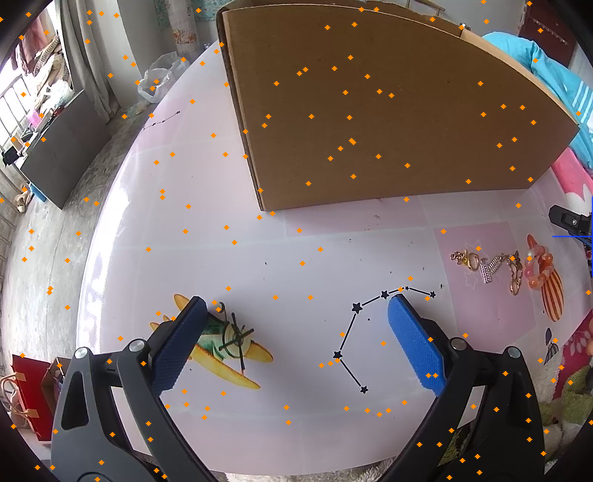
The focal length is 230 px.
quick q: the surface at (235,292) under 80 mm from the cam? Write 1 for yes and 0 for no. 0
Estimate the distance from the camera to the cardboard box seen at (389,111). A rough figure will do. 79 mm
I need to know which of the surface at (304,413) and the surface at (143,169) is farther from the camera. The surface at (143,169)
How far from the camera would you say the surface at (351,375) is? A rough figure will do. 101 mm
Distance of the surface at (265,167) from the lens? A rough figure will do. 106 mm
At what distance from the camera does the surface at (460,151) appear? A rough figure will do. 103 mm
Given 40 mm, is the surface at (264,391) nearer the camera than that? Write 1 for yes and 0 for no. 0
